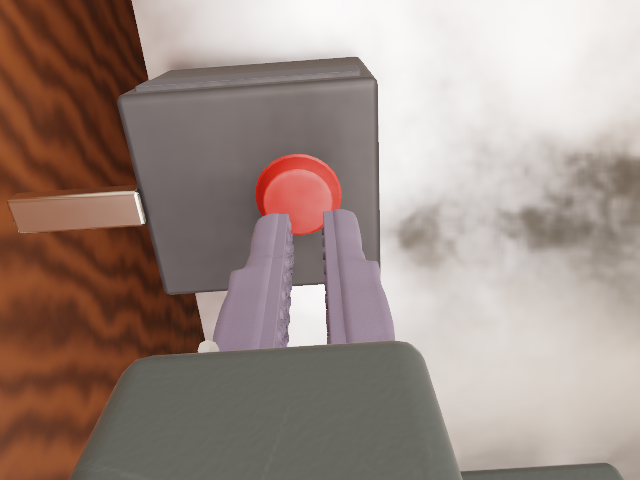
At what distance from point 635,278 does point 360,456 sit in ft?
1.11

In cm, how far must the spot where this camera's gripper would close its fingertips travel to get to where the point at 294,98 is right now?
5.4

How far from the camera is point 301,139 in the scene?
0.19 metres

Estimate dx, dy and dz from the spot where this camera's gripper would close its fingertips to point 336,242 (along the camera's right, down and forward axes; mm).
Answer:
(9, 3, -27)

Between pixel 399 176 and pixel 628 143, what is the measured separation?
128 millimetres

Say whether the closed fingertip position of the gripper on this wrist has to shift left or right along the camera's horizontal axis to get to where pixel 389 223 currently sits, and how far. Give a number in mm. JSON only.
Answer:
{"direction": "right", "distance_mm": 46}

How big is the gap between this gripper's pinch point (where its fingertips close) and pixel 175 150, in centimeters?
6.7

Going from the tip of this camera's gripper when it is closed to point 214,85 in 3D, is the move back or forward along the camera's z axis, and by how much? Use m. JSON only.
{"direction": "forward", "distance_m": 0.020}

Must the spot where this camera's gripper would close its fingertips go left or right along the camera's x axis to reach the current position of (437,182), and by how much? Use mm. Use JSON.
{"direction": "right", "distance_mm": 72}

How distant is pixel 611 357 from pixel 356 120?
274 mm

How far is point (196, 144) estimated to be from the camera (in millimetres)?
191

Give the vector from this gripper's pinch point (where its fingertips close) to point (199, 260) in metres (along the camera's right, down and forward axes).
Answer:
(-0.049, 0.011, 0.046)

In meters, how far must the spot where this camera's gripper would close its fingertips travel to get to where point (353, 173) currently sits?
0.04

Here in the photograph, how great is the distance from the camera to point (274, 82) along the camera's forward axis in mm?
186

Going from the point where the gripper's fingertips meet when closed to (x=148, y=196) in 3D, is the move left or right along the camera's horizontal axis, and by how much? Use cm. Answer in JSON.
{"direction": "left", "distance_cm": 6.7}

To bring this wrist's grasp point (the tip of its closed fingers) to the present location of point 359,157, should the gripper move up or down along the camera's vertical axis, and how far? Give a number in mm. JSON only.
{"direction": "up", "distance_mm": 31}

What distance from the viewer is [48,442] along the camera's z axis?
0.33 m

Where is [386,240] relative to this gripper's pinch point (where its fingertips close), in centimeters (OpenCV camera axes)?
(4.5, 0.2, 12.7)

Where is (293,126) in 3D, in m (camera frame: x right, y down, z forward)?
(-0.010, -0.044, 0.189)

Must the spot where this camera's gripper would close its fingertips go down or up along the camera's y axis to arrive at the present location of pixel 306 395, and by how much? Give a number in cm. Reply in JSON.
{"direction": "down", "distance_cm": 1.6}
